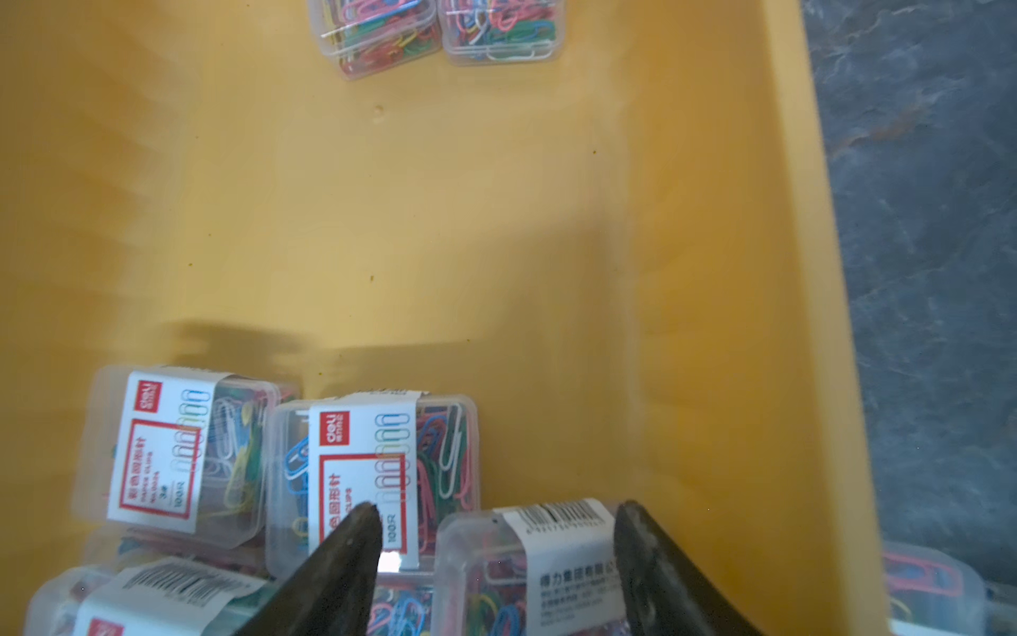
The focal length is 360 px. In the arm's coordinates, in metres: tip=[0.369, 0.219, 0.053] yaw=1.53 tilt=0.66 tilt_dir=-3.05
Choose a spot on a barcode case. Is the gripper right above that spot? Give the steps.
Barcode case: pixel (555, 550)
Where the gripper would land: (499, 520)
Gap right in the image ≈ 0.015 m
Gap up in the image ≈ -0.004 m
Image right, in the arm's axes = (cos(yaw), sin(yaw)) = (cos(1.53), sin(1.53)) = (0.041, 0.999)
Image up, in the arm's axes = (-sin(yaw), cos(yaw)) = (-0.999, 0.041)
Move = gap right × image right + gap up × image up = 0.015 × (0.041, 0.999) + (-0.004) × (-0.999, 0.041) = (0.005, 0.015) m
Target = tip + move = (0.369, 0.219) + (0.005, 0.015) = (0.374, 0.234) m
Length of the move = √(0.005² + 0.015²) = 0.016 m
Lined up (within 0.02 m)? 0.016 < 0.02, so yes
